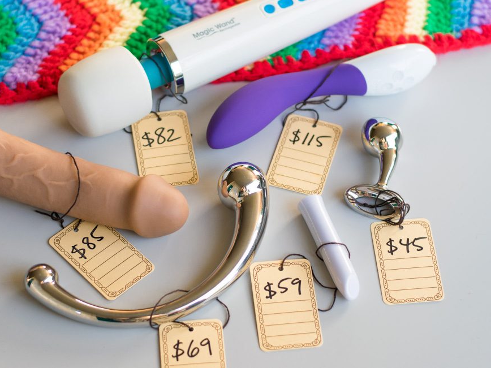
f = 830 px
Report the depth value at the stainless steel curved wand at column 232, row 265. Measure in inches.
Approximately 24in.
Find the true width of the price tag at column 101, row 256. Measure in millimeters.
Roughly 42mm.
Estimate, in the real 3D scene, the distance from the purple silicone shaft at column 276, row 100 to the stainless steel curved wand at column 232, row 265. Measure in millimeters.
Somewhere around 141mm.
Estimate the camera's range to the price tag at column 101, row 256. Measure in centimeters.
About 62cm.
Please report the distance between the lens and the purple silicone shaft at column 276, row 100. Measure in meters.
Maybe 0.65m.
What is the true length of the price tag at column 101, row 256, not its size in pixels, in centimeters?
It's 7cm long.
